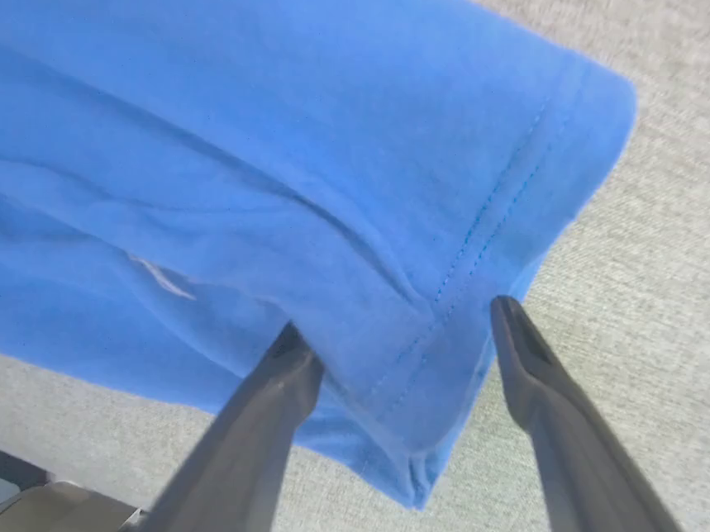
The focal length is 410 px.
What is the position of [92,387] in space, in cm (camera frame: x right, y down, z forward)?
(-8.7, 4.1, 14.4)

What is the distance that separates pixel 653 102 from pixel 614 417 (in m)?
0.087

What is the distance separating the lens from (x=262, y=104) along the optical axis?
105 millimetres

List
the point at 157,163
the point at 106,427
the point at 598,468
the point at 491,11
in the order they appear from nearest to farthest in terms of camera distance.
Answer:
the point at 598,468, the point at 491,11, the point at 157,163, the point at 106,427

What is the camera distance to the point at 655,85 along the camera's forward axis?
9.4 centimetres

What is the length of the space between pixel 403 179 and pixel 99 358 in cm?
10.9

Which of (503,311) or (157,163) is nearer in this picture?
(503,311)

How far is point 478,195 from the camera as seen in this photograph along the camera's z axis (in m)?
0.100

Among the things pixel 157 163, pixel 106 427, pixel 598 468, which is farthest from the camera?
pixel 106 427

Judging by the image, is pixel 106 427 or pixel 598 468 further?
pixel 106 427

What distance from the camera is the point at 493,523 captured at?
0.126 m

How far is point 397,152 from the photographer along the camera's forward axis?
0.102 meters

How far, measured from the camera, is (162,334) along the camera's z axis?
0.131 meters

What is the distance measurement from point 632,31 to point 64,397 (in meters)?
0.207

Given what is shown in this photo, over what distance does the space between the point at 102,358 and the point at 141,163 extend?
6.3 centimetres

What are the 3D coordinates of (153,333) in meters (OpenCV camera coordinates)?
(-0.062, 0.021, 0.132)

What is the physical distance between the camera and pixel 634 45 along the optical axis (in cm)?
9.4

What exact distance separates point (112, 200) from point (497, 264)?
10.7cm

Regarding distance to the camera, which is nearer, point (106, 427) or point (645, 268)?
point (645, 268)

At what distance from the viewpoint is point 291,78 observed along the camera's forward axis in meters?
0.101

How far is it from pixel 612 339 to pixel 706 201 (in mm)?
44

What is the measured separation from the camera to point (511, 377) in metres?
0.082

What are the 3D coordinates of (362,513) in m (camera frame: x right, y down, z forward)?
(0.003, 0.084, 0.138)
